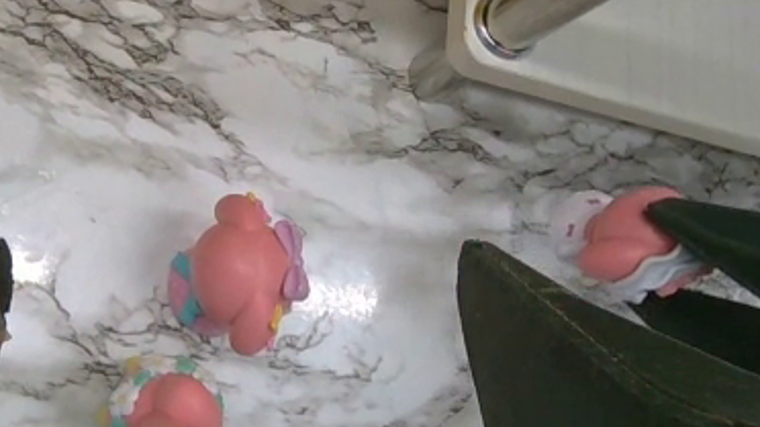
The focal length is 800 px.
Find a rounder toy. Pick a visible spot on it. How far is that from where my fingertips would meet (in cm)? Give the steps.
Where the fingertips would meet: at (230, 264), depth: about 14.9 cm
Rounder toy: at (162, 419), depth: about 26.0 cm
Forward = object depth - fingertip depth = 26.0 - 14.9 = 11.1 cm
Right of the fingertips: about -2.7 cm
Down from the fingertips: about 6.5 cm
Total distance = sqrt(forward^2 + right^2 + down^2) = sqrt(11.1^2 + (-2.7)^2 + 6.5^2) = 13.1 cm
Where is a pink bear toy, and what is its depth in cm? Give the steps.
Location: (233, 285)
Edge pixels: (196, 242), (286, 309)
Size in pixels = sqrt((286 - 196)^2 + (309 - 242)^2) = 112 px
Real size: about 4.1 cm
Distance from the camera = focal length * real size / size in pixels = 800 * 4.1 / 112 = 29.3 cm
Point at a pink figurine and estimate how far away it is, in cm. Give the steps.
Location: (601, 233)
Edge pixels: (610, 197), (645, 293)
Size in pixels = sqrt((645 - 610)^2 + (293 - 197)^2) = 102 px
Real size: about 3.8 cm
Distance from the camera = focal length * real size / size in pixels = 800 * 3.8 / 102 = 29.8 cm
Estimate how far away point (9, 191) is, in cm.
32.2
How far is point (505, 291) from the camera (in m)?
0.123
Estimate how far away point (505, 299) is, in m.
0.123
